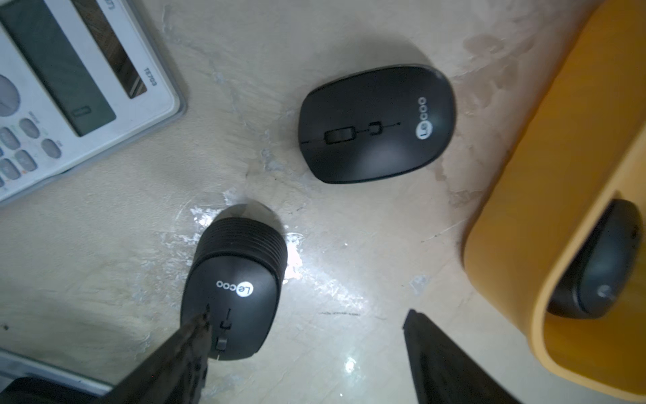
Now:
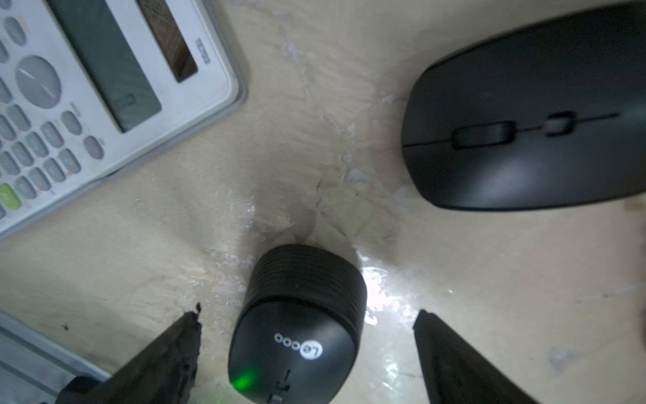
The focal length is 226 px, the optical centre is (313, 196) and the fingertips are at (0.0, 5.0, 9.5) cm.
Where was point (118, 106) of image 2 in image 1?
[74, 115]
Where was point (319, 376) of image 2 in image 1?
[253, 310]
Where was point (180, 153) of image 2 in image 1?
[131, 153]
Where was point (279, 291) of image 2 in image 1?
[219, 248]
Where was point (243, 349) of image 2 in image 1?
[192, 299]
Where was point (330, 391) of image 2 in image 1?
[263, 326]
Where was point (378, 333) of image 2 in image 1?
[301, 283]
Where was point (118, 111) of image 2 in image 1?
[75, 119]
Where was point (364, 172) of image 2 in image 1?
[279, 163]
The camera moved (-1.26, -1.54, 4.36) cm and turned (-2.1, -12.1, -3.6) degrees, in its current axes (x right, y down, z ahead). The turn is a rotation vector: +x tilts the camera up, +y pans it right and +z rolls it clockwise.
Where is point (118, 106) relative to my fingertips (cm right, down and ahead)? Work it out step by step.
In image 1: (74, 115)
Lens distortion: small
With the camera's turn undone = (74, 115) rotated by (2.1, 12.1, 3.6) degrees = (160, 109)
Shift in x = 160 - 118 = 42 px
Pixels from centre = 160 - 313 = -153 px
Depth = (focal length * move right - pixels from centre * move ahead) / shift = (226 * (-1.26) - (-153) * 4.36) / 42 = (-284.76 - (-667.08)) / 42 = 382.32 / 42 = 9.1 cm
Right of the camera ≈ -7.9 cm
Down from the camera ≈ -3.4 cm
Offset = (right, down, depth) - fingertips = (-7.9, -3.4, 9.1) - (0.0, 5.0, 9.5) = (-7.9, -8.4, -0.4) cm
Would closing now pinch that exact spot? no
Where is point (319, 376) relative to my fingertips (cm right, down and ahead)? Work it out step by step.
In image 1: (253, 310)
Lens distortion: small
With the camera's turn undone = (253, 310) rotated by (2.1, 12.1, 3.6) degrees = (296, 294)
Shift in y = 294 - 376 = -82 px
Pixels from centre = 294 - 196 = 98 px
Depth = (focal length * move down - pixels from centre * move ahead) / shift = (226 * (-1.54) - 98 * 4.36) / (-82) = (-348.04 - 427.28) / (-82) = -775.32 / (-82) = 9.5 cm
Right of the camera ≈ 0.2 cm
Down from the camera ≈ 7.1 cm
Offset = (right, down, depth) - fingertips = (0.2, 7.1, 9.5) - (0.0, 5.0, 9.5) = (0.2, 2.1, 0.0) cm
Would closing now pinch that exact spot? maybe
